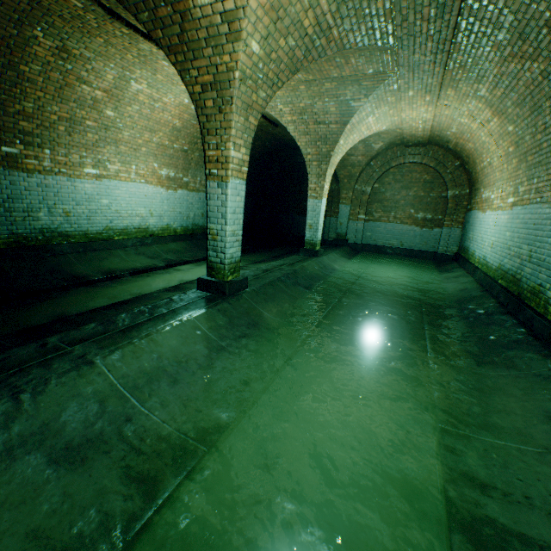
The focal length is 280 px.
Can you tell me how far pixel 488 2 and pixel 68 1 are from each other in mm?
5952

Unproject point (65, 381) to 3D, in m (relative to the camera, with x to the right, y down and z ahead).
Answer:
(-1.73, 0.87, 2.27)

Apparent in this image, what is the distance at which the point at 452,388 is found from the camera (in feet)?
10.2

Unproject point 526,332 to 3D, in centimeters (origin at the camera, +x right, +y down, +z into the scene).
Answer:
(364, 83, 400)

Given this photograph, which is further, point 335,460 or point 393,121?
point 393,121

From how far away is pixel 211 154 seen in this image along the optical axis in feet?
13.8

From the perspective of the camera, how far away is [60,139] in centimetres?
630

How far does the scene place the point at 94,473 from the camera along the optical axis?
1.83 meters

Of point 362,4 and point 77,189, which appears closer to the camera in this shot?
point 362,4

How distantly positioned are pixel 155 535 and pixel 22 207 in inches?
279

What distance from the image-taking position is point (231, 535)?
1.70m

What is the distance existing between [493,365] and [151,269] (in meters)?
7.48

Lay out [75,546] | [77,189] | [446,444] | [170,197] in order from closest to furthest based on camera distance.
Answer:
[75,546]
[446,444]
[77,189]
[170,197]

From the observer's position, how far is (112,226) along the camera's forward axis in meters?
7.85

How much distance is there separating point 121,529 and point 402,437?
89.4 inches

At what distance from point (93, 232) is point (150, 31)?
5379 mm

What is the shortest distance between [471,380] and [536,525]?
1.71 m

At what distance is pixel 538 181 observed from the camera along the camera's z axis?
4.92 m

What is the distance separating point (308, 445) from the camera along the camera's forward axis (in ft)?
7.82

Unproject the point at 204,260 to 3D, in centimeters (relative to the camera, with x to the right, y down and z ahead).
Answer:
(-245, -52, 949)

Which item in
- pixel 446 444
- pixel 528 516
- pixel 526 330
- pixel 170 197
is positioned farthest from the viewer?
pixel 170 197

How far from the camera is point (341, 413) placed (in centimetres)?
279

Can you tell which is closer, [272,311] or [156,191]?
[272,311]
